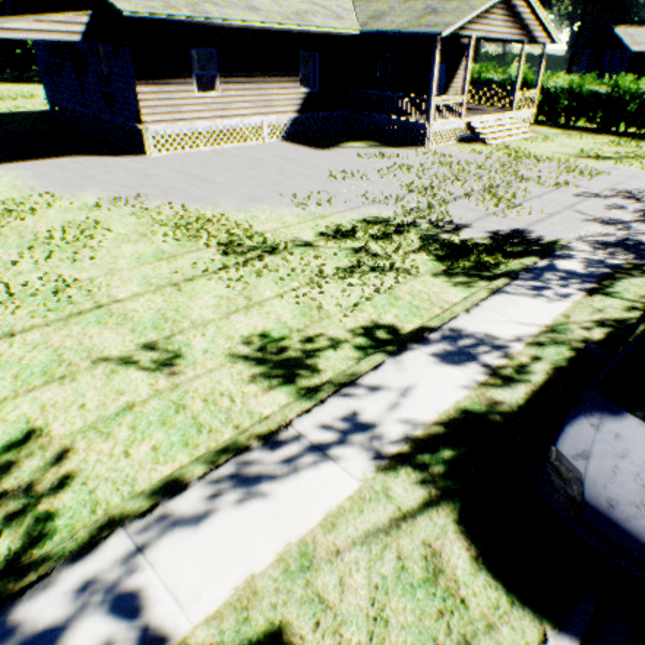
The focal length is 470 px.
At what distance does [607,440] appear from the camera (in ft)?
12.3

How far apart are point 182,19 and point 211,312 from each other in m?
12.2

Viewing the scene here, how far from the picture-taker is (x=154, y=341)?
7.04m

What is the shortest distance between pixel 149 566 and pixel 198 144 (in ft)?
61.0

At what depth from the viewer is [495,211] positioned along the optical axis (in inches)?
486

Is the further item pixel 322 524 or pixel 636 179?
pixel 636 179

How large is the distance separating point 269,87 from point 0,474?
59.5ft

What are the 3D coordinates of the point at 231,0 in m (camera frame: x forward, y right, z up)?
(17.50, -3.38, 12.22)

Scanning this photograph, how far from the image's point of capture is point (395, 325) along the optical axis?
7.32 metres

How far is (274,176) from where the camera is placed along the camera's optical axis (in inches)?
601

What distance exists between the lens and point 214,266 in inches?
363

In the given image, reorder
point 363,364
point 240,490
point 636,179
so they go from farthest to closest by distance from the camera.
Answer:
point 636,179 → point 363,364 → point 240,490

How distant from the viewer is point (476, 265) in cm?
919

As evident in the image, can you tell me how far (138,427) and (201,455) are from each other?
92 cm

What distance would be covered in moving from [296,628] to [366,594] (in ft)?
1.86

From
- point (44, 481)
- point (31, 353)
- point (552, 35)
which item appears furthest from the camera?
point (552, 35)

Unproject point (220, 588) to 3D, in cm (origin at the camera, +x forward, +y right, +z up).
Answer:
(387, -77, -205)

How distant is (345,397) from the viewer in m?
5.74

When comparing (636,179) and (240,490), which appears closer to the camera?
(240,490)

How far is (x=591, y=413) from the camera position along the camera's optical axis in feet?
13.1

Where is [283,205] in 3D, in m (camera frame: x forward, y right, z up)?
(12.59, -1.01, 3.17)

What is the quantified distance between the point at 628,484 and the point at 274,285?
6281 millimetres

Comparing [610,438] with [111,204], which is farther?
[111,204]
